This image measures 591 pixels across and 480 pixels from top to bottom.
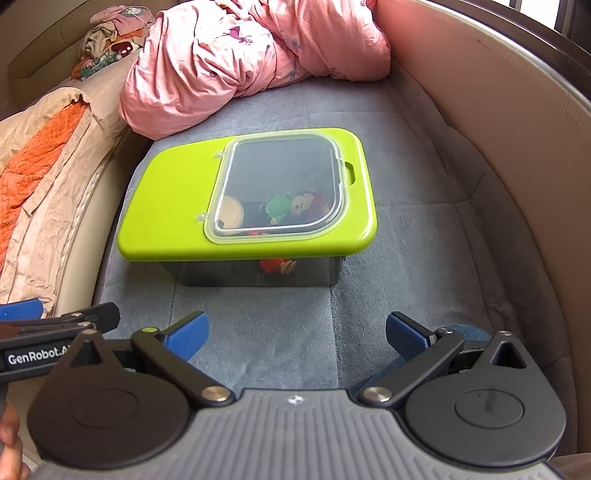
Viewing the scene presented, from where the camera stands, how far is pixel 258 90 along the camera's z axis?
0.759 meters

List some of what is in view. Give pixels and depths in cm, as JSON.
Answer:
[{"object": "grey mat", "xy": [258, 332], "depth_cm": 41.0}, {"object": "storage box", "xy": [258, 273], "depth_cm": 41.9}]

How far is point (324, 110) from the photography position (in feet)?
2.266

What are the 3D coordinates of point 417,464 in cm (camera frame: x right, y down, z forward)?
(2.3, 4.0, 3.6)

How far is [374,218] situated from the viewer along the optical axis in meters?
0.324

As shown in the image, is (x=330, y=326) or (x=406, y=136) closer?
(x=330, y=326)

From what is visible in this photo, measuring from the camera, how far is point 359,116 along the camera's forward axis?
66.1 centimetres

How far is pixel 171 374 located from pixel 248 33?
810mm

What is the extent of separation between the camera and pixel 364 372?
1.178ft

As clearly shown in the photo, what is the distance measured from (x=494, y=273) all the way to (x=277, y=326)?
0.387 m

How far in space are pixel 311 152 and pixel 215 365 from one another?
1.159 feet

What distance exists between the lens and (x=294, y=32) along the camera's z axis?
2.008 feet

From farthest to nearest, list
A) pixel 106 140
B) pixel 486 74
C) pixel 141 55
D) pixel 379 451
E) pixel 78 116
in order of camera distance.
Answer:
pixel 106 140
pixel 78 116
pixel 141 55
pixel 486 74
pixel 379 451

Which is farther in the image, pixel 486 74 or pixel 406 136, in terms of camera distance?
pixel 406 136

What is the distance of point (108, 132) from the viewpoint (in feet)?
2.717

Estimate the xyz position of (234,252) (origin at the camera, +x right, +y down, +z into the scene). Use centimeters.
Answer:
(-7.4, 0.4, 32.4)

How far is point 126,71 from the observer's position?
35.30 inches

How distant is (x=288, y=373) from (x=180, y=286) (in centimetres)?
24.1
